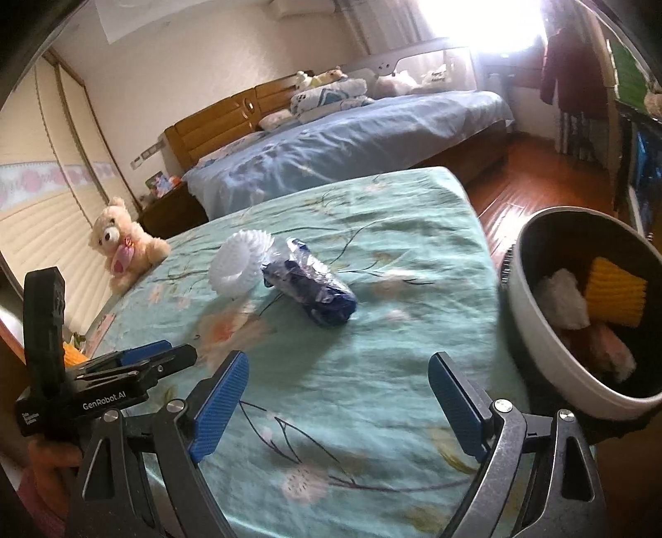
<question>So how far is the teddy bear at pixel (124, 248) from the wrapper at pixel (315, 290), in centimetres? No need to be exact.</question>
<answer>About 52 centimeters.</answer>
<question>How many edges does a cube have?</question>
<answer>A cube has twelve edges.</answer>
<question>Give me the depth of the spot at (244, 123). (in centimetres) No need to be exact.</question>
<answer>About 213 centimeters.</answer>
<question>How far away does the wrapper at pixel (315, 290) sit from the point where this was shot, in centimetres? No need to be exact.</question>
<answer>About 20 centimeters.</answer>
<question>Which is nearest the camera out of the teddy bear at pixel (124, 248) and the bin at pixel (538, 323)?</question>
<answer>The bin.</answer>
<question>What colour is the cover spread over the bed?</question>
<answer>The bed cover is light blue.</answer>
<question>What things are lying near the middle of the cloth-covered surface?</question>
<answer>A white ribbed round object and a crumpled shiny packet are lying there.</answer>
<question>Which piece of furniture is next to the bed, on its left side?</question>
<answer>A small dark wooden nightstand is next to the bed.</answer>
